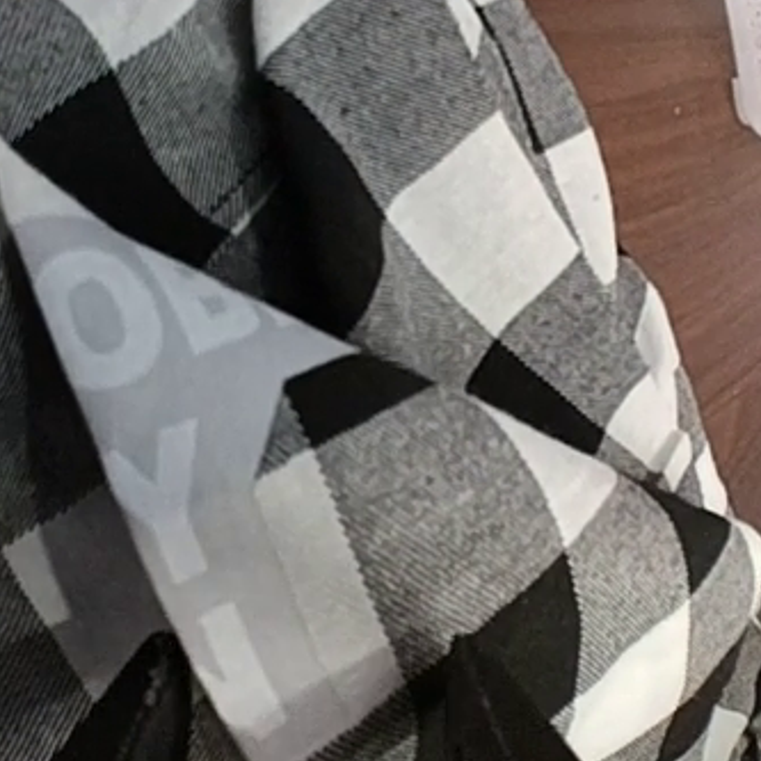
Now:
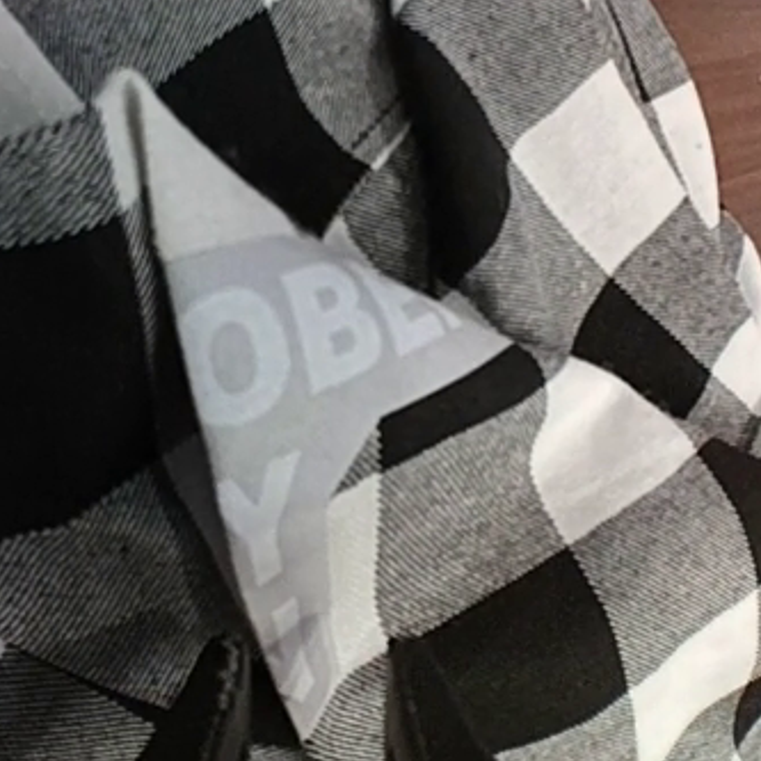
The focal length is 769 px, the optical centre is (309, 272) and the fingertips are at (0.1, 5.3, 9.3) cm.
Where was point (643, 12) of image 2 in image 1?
[539, 56]
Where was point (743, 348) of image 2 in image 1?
[640, 405]
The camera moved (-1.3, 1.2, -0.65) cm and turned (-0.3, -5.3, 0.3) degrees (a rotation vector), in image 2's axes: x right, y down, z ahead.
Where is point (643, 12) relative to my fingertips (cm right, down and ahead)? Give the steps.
Match in image 1: (539, 56)
Lens distortion: too large to triangulate
Depth by eye ≈ 16.4 cm
Right of the camera ≈ 7.9 cm
Down from the camera ≈ -6.2 cm
Offset = (right, down, depth) - fingertips = (7.9, -6.2, 16.4) - (0.1, 5.3, 9.3) = (7.8, -11.5, 7.1) cm
Would closing now pinch that exact spot? no
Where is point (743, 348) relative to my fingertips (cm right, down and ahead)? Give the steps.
Match in image 1: (640, 405)
Lens distortion: significant, but it mostly cancels in the depth
Corrected for the turn = (640, 405) rotated by (0.3, 5.3, -0.3) degrees = (728, 405)
Shift in y = 405 - 348 = 57 px
Pixels from centre = 405 - 272 = 133 px
Depth = (focal length * move down - pixels from centre * move ahead) / shift = (769 * 1.2 - 133 * (-0.65)) / 57 = (922.8 - (-86.45)) / 57 = 1009.25 / 57 = 17.7 cm
Right of the camera ≈ 11.3 cm
Down from the camera ≈ 2.0 cm
Offset = (right, down, depth) - fingertips = (11.3, 2.0, 17.7) - (0.1, 5.3, 9.3) = (11.2, -3.3, 8.4) cm
Would closing now pinch that exact spot? no
